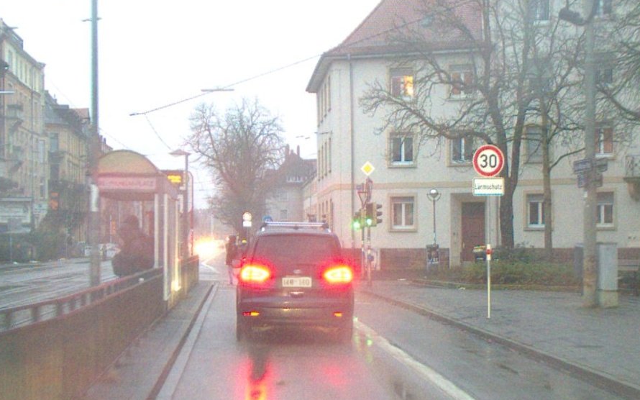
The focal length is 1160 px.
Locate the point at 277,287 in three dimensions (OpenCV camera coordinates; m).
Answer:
(-0.63, 1.23, 17.22)

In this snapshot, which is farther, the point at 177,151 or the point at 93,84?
the point at 177,151

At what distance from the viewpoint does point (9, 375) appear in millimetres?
7354

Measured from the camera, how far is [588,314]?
2203 centimetres

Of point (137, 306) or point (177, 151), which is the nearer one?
point (137, 306)

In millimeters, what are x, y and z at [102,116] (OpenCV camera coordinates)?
(-2270, -831, 12259)

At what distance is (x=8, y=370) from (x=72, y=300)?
2.20 m

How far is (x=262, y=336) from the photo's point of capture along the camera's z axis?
56.1ft

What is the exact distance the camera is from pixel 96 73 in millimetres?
12250

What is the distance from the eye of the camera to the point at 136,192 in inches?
892

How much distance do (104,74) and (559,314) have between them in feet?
40.7

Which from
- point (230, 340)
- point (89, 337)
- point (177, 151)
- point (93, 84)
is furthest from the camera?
point (177, 151)

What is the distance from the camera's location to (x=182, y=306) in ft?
83.1

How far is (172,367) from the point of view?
1367 centimetres

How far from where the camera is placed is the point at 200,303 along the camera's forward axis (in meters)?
26.7

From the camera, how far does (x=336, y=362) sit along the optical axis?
591 inches

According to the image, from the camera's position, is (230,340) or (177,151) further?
(177,151)

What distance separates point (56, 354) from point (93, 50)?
4.49 metres

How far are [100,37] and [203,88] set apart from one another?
46.2 m

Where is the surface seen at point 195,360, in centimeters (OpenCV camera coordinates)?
(-160, 196, 1491)

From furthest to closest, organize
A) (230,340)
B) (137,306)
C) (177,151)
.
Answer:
1. (177,151)
2. (230,340)
3. (137,306)

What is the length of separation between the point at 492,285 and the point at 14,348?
26768 mm

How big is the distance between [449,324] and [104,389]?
12.3 meters
